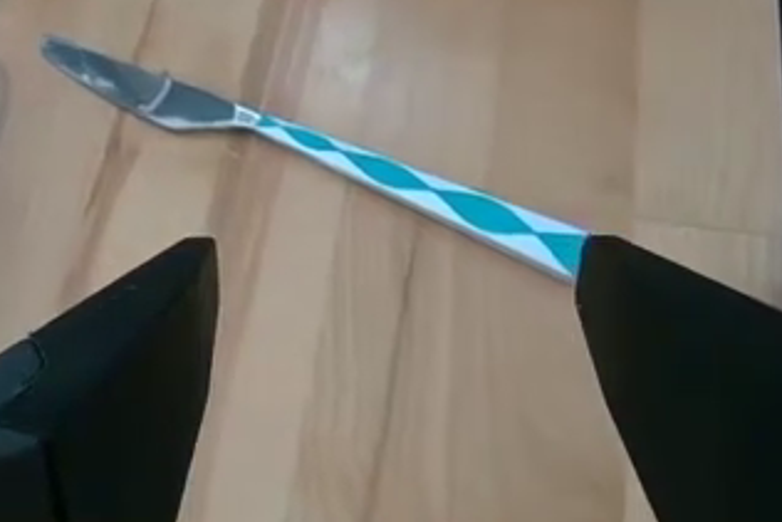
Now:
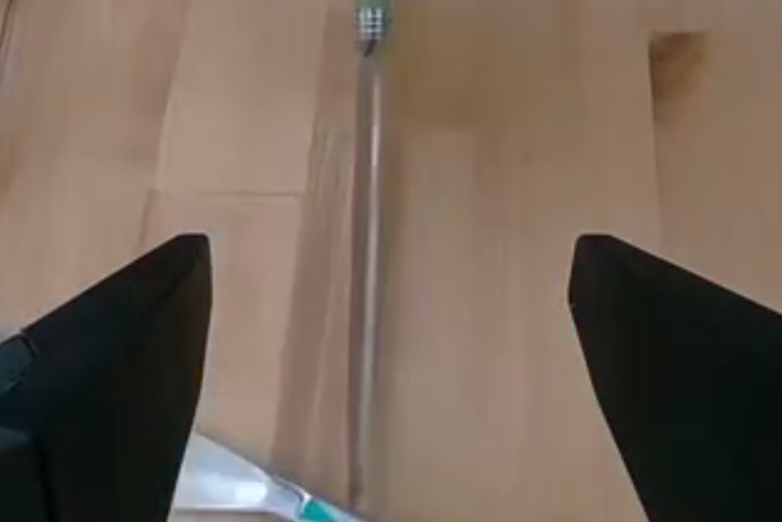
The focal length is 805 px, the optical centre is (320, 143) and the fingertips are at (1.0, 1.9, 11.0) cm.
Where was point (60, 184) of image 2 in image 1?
out of view
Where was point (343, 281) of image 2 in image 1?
[286, 38]
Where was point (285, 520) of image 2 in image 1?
[246, 128]
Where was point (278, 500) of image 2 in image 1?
[242, 118]
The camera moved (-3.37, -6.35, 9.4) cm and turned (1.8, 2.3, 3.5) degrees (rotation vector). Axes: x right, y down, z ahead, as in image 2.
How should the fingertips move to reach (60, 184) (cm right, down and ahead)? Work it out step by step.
Match in image 1: out of view, so can't triangulate
Depth: about 24.2 cm
Right of the camera = (x - centre x) * depth / focal length = (60 - 320) * 24.2 / 805 = -7.8 cm
Down from the camera = (y - centre y) * depth / focal length = (184 - 143) * 24.2 / 805 = 1.2 cm
From the fingertips = (right, down, depth) - fingertips = (-7.8, 1.2, 24.2) - (1.0, 1.9, 11.0) = (-8.8, -0.7, 13.2) cm
Would closing now pinch that exact spot? no
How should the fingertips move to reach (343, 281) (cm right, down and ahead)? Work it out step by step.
Match in image 1: (286, 38)
Lens distortion: small
Corrected for the turn = (286, 38) rotated by (-1.8, -2.3, -3.5) degrees = (248, 67)
Disparity in y = 67 - 281 = -214 px
Pixels from centre = 67 - 143 = -76 px
Depth = (focal length * move down - pixels from centre * move ahead) / disparity = (805 * (-6.35) - (-76) * 9.4) / (-214) = (-5111.75 - (-714.4)) / (-214) = -4397.35 / (-214) = 20.5 cm
Right of the camera = (x - centre x) * depth / focal length = (343 - 320) * 20.5 / 805 = 0.6 cm
Down from the camera = (y - centre y) * depth / focal length = (281 - 143) * 20.5 / 805 = 3.5 cm
From the fingertips = (right, down, depth) - fingertips = (0.6, 3.5, 20.5) - (1.0, 1.9, 11.0) = (-0.4, 1.6, 9.5) cm
Would closing now pinch that exact spot? no
